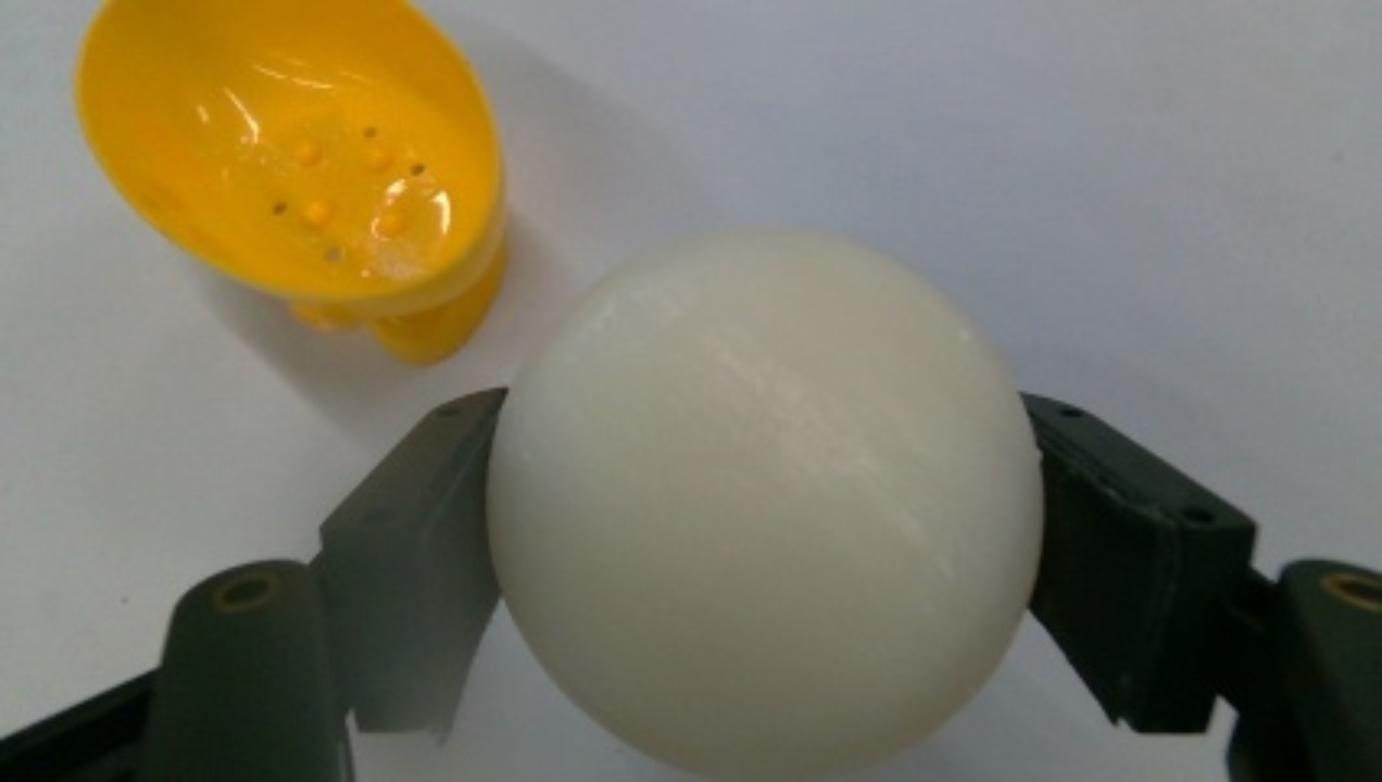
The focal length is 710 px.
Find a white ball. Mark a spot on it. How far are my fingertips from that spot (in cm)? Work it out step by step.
Where the fingertips would meet: at (745, 431), depth ≈ 11.2 cm
White ball: at (764, 470), depth ≈ 7.0 cm
Ahead = object depth − fingertip depth = 7.0 − 11.2 = -4.2 cm
Right of the fingertips ≈ -0.1 cm
Down from the fingertips ≈ 0.1 cm
Distance = √(ahead² + right² + down²) = √((-4.2)² + (-0.1)² + 0.1²) = 4.2 cm
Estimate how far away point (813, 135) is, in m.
0.207
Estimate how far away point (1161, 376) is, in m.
0.174
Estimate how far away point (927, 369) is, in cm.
7.5
